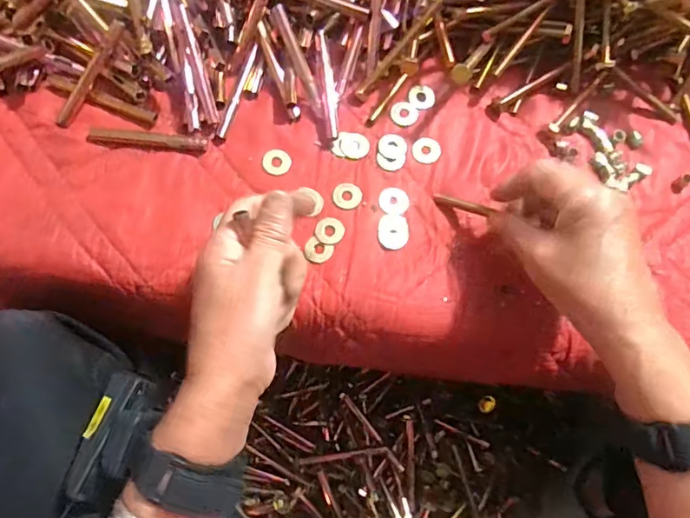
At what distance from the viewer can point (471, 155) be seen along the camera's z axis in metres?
0.424

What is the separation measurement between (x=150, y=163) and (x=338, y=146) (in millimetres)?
146

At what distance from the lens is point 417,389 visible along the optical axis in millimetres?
632

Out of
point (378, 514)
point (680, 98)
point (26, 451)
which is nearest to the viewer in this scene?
point (26, 451)

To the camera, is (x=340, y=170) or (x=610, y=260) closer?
(x=610, y=260)

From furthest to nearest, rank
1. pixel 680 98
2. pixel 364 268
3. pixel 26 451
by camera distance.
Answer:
1. pixel 680 98
2. pixel 364 268
3. pixel 26 451

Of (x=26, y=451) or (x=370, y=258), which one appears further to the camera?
(x=370, y=258)

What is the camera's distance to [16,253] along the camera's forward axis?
36.7cm

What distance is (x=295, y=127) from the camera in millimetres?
418

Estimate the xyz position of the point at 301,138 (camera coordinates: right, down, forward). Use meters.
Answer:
(-0.035, -0.096, 0.417)

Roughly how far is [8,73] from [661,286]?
0.524m

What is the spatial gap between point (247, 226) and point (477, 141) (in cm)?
21.6

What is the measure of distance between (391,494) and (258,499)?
0.148 meters

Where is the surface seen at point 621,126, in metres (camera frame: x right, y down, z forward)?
(0.226, -0.109, 0.443)

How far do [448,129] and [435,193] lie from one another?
5.7 centimetres

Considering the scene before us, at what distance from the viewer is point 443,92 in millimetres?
443

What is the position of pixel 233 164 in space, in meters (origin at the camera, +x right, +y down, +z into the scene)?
(-0.088, -0.074, 0.406)

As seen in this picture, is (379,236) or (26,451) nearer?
(26,451)

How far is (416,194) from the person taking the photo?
41.3cm

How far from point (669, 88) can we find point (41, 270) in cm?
52.5

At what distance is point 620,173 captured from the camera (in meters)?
0.428

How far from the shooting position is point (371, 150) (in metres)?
0.419

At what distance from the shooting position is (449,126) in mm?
430
